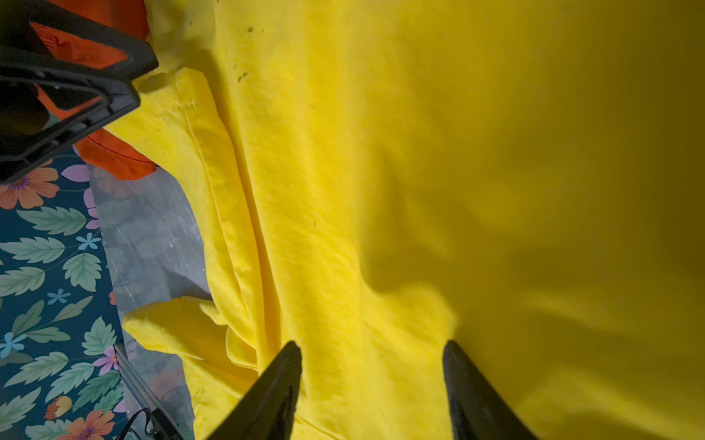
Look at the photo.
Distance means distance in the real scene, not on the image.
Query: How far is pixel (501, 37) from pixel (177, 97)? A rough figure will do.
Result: Close to 18 cm.
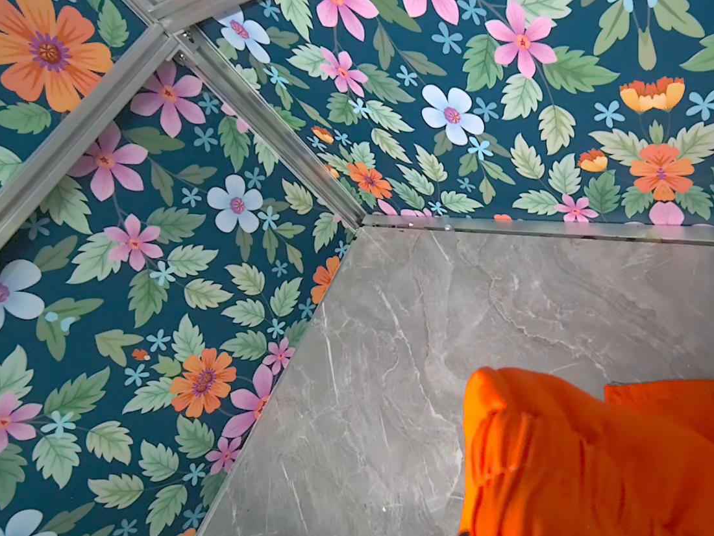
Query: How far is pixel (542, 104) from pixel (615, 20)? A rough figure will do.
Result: Close to 12 cm.
